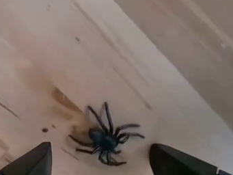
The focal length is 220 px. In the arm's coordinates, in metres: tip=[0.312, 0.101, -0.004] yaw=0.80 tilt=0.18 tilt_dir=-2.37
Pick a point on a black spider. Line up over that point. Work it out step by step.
Black spider: pixel (104, 138)
Going straight down, the gripper lands at: (106, 146)
Gap right in the picture ≈ -0.001 m
Gap up in the picture ≈ 0.004 m
Picture right, in the arm's axes = (cos(yaw), sin(yaw)) = (cos(0.80), sin(0.80)) = (0.697, 0.717)
Picture up, in the arm's axes = (-sin(yaw), cos(yaw)) = (-0.717, 0.697)
Move = gap right × picture right + gap up × picture up = -0.001 × (0.697, 0.717) + 0.004 × (-0.717, 0.697) = (-0.004, 0.002) m
New position = tip + move = (0.312, 0.101) + (-0.004, 0.002) = (0.308, 0.103) m
Distance to move = √((-0.004)² + 0.002²) = 0.004 m
Lined up already (within 0.02 m)? 0.004 < 0.02, so yes
